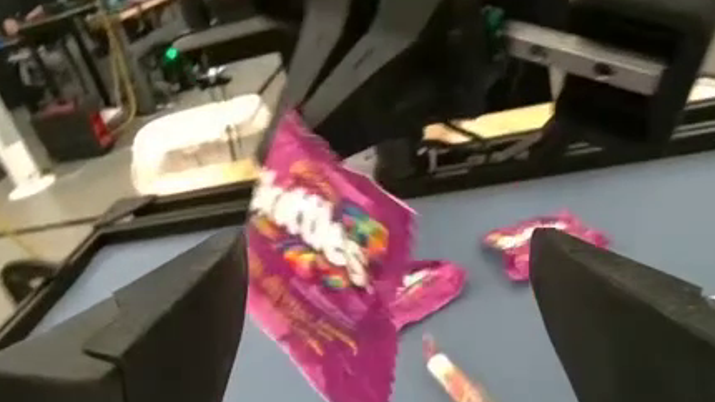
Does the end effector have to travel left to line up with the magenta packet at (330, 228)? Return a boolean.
True
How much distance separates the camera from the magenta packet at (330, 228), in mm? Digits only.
130
